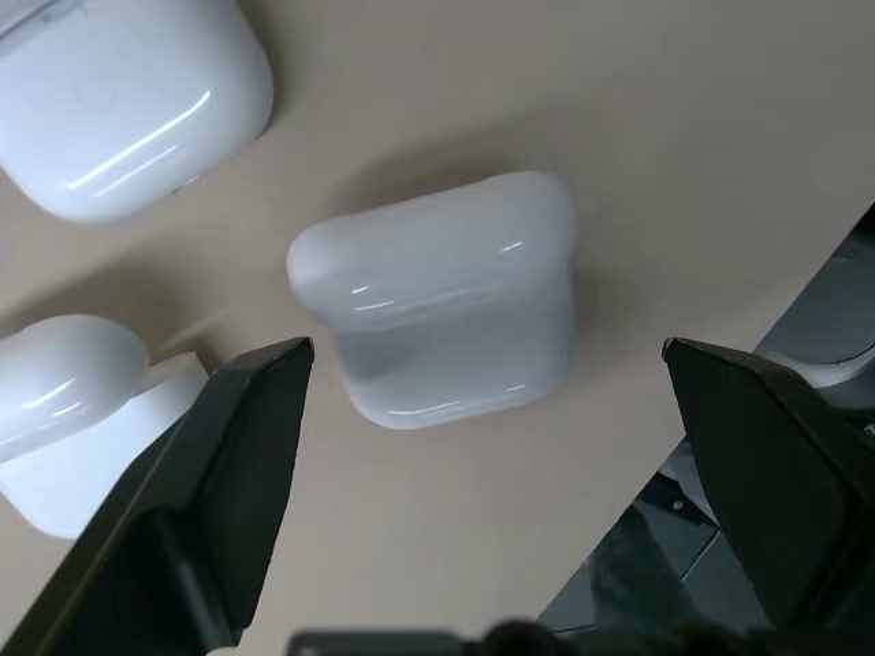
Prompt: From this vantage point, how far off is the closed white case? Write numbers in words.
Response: Ten centimetres.

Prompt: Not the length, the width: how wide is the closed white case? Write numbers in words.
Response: Five centimetres.

